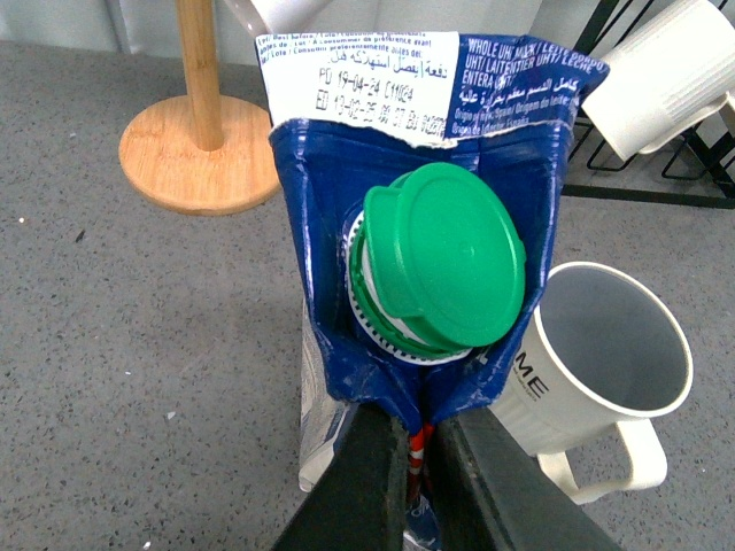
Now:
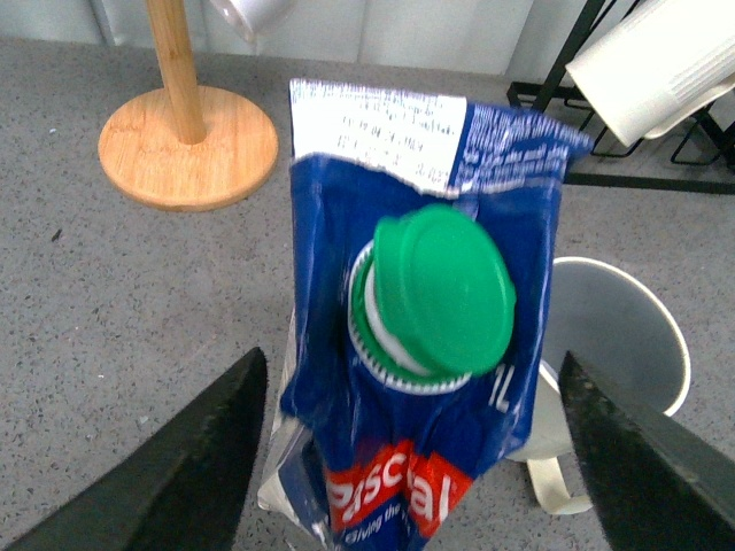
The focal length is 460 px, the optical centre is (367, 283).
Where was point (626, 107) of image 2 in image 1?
[624, 124]
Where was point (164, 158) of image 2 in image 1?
[184, 164]
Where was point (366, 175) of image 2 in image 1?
moved
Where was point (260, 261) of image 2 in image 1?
[278, 264]
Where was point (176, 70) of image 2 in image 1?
[201, 80]
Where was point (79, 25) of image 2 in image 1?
[97, 34]
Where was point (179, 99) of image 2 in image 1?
[202, 107]
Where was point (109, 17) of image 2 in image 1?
[127, 27]
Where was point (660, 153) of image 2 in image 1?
[652, 168]
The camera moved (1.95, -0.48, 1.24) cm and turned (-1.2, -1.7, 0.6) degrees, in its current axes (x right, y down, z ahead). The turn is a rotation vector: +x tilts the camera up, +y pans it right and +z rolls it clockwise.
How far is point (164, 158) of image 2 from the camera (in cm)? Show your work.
Match in image 1: (184, 164)
Lens distortion: small
With the camera's turn undone = (184, 164) rotated by (1.2, 1.7, -0.6) degrees = (197, 157)
Disparity in x = 197 - 164 = 33 px
Pixels from centre = 197 - 367 = -170 px
Depth = (focal length * move right - pixels from centre * move ahead) / disparity = (460 * 1.95 - (-170) * 1.24) / 33 = (897 - (-210.8)) / 33 = 1107.8 / 33 = 33.6 cm
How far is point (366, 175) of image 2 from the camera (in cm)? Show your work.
Match in image 1: it moved, so can't triangulate
Depth ≈ 8.5 cm
